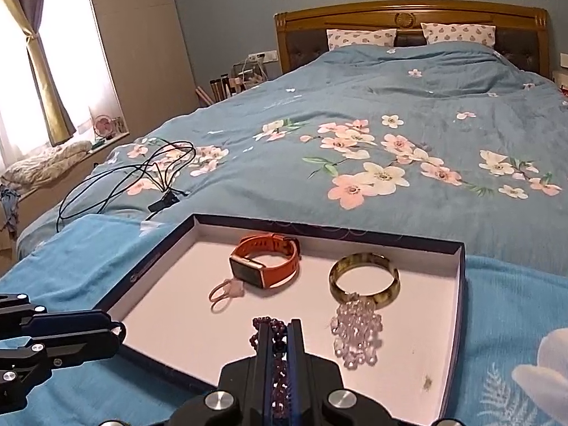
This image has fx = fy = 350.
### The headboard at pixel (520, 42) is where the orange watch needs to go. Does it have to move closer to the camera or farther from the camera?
farther

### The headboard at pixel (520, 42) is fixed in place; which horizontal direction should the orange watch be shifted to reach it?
right

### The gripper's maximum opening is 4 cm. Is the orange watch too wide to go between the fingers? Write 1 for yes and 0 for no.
1

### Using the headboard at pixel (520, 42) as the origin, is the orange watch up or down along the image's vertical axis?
down

